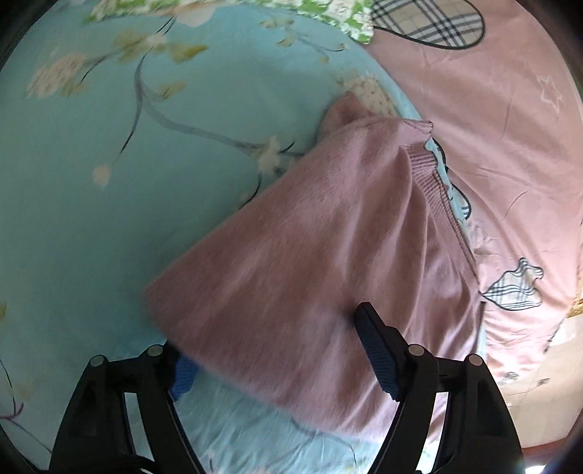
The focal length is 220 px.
From where the picture was taken, the surface at (306, 253) is about 110 mm away.
From where the picture was taken, the surface at (328, 262) is about 116 mm away.
From where the picture was taken, the surface at (108, 202) is about 86 mm away.
From where the picture was taken, the surface at (338, 260) is about 120 mm away.
From where the picture was taken, the surface at (286, 356) is about 95 mm away.
From where the picture was taken, the surface at (237, 247) is about 92 mm away.
The surface at (302, 371) lies at roughly 97 mm from the camera.
The Euclidean distance from the surface at (302, 371) to the surface at (328, 262) measures 58 mm.
